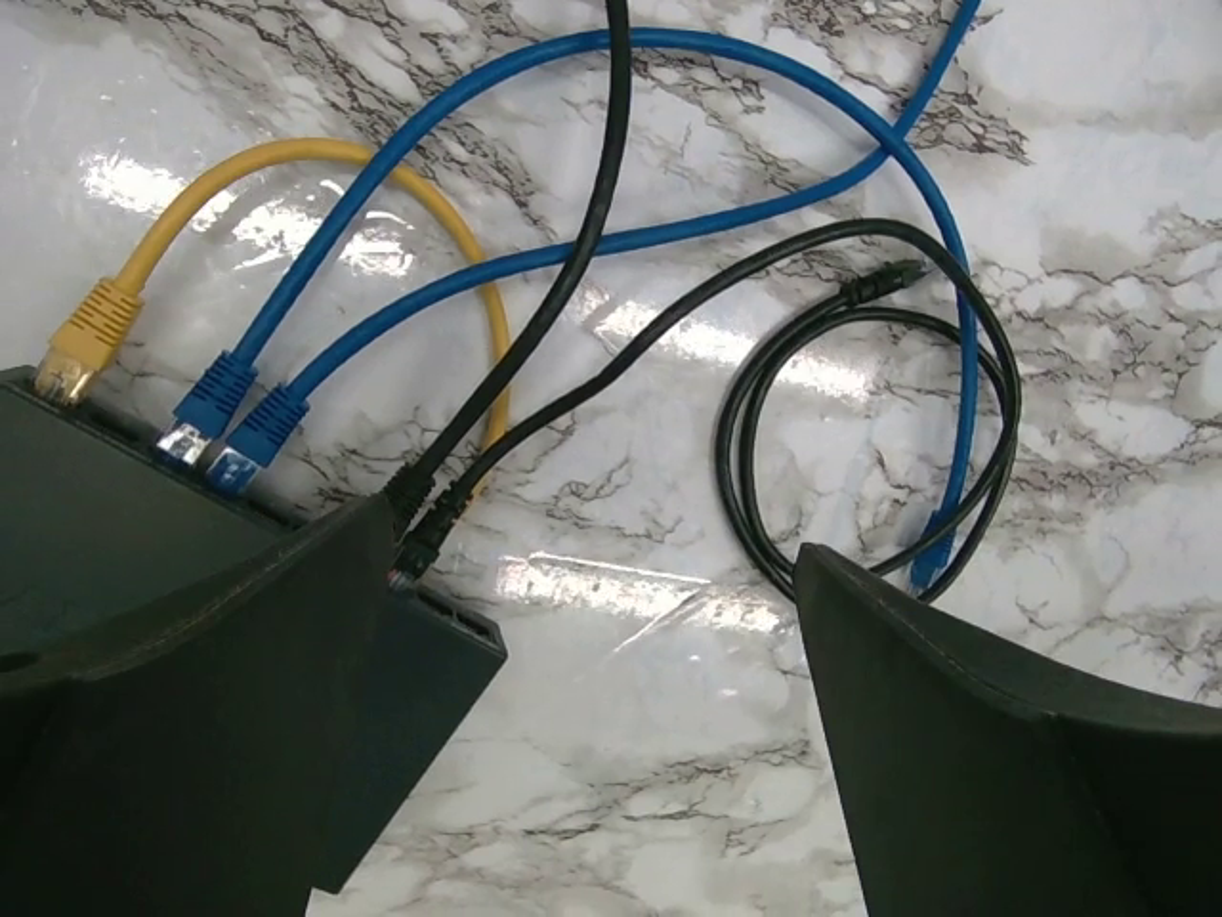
What distance separates the yellow plug at (86, 342) from the camera, in mm? Digits only.
192
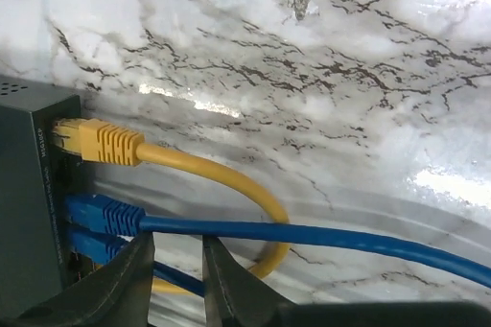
What distance separates the yellow plug at (99, 140) from the camera, in mm? Digits only.
133
